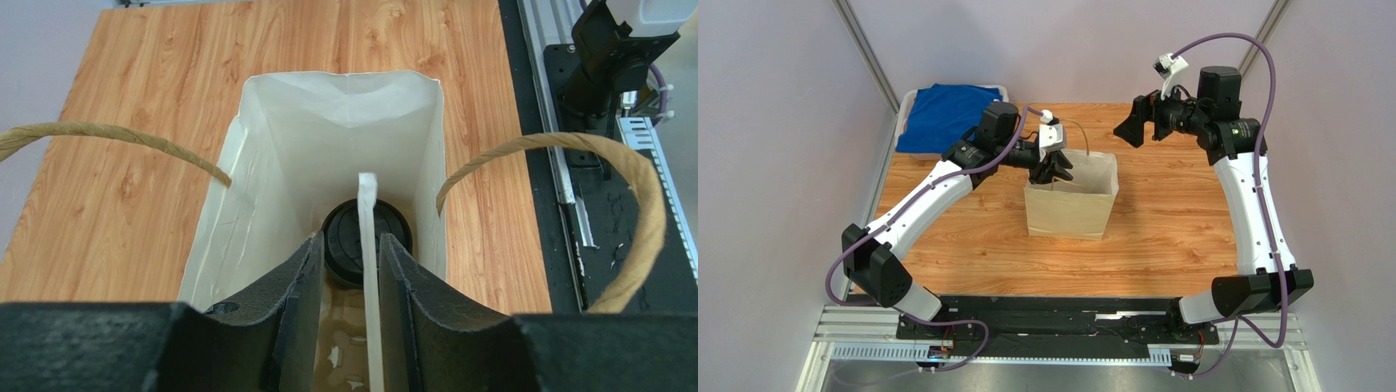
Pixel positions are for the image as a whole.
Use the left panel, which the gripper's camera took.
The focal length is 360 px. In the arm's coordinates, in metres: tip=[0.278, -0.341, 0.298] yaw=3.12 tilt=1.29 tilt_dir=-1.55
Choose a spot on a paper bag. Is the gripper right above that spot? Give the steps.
Paper bag: at (271, 163)
Where the gripper would land: (385, 314)
Error right in the image ≈ -0.068 m
Error up in the image ≈ 0.080 m
Image right, in the arm's axes = (cos(yaw), sin(yaw)) = (cos(3.12), sin(3.12)) = (-1.000, 0.022)
Image up, in the arm's axes = (-sin(yaw), cos(yaw)) = (-0.022, -1.000)
Move = error right · image right + error up · image up = -0.068 · (-1.000, 0.022) + 0.080 · (-0.022, -1.000) = (0.066, -0.081) m
Goal = tip + move = (0.278, -0.341) + (0.066, -0.081) = (0.344, -0.422) m
Length of the move = √(0.066² + (-0.081)²) = 0.104 m
Lined up (within 0.02 m)? 0.104 ≥ 0.02, so no
